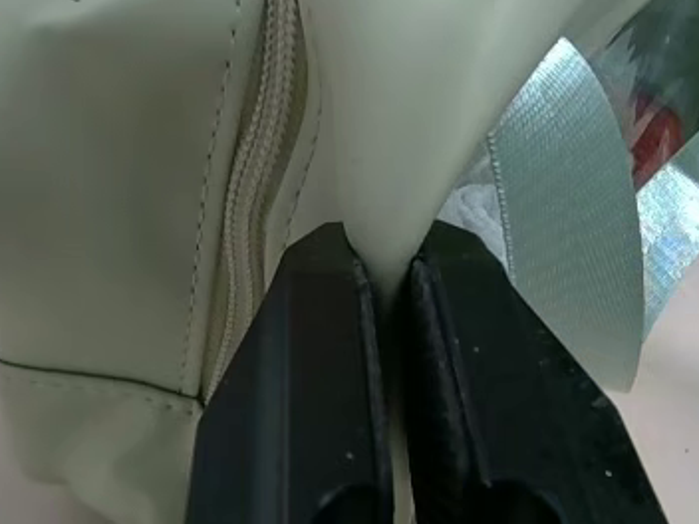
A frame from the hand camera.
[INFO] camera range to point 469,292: 3.0 in
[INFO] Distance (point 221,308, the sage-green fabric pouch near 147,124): 1.2 in
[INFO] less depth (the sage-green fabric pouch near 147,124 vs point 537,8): Point 537,8
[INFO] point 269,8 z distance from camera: 4.1 in
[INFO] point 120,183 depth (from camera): 4.7 in
